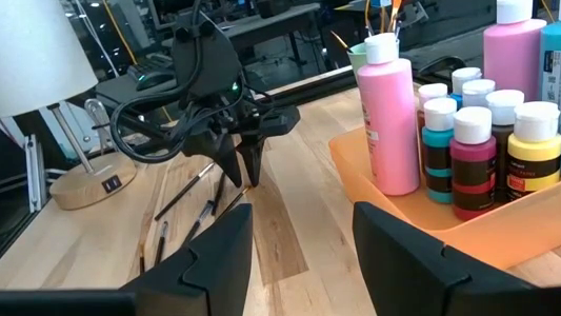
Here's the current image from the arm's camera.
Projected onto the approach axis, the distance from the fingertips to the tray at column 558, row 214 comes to 0.112 m.
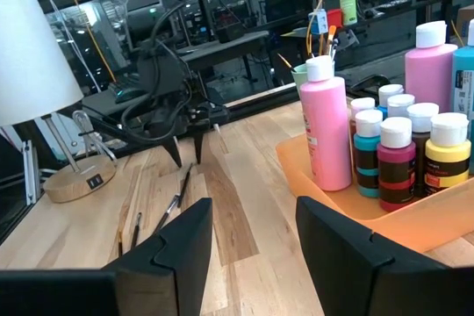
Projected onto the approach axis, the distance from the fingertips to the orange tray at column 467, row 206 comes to 0.112 m.
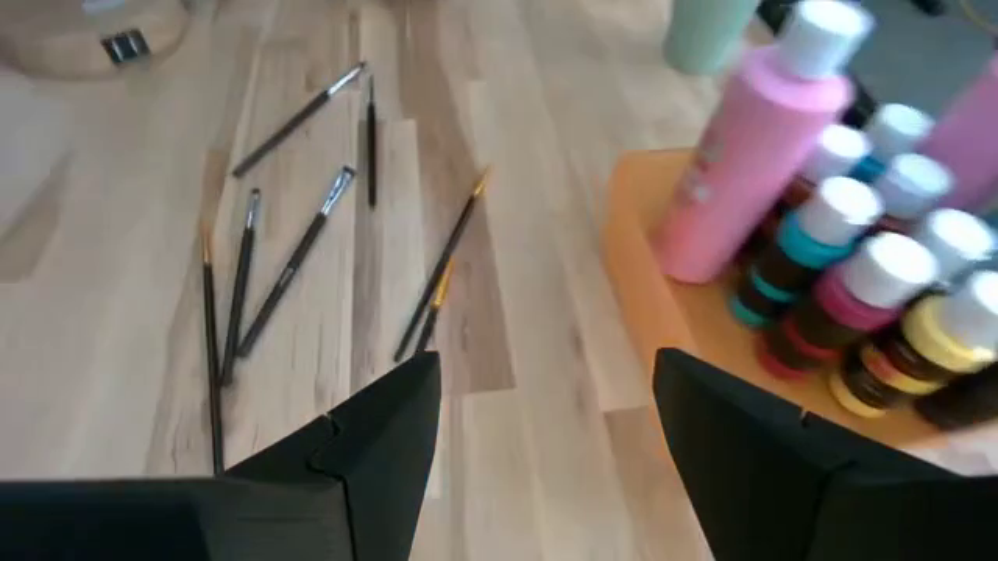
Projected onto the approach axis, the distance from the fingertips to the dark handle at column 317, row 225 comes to 0.220 m.
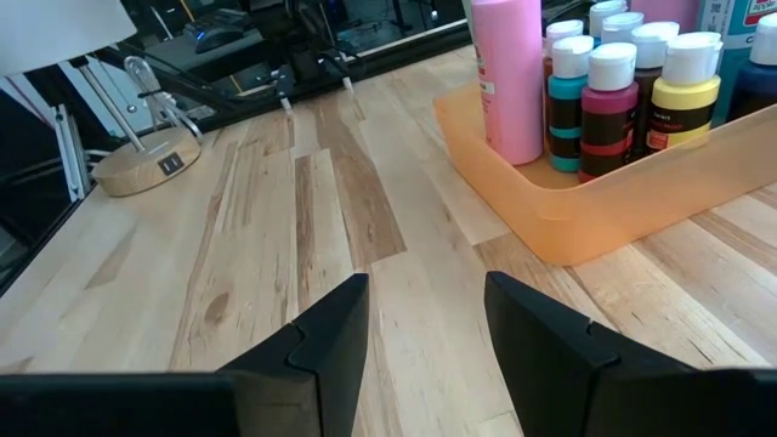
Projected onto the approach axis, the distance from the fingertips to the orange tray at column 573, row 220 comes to 0.109 m.
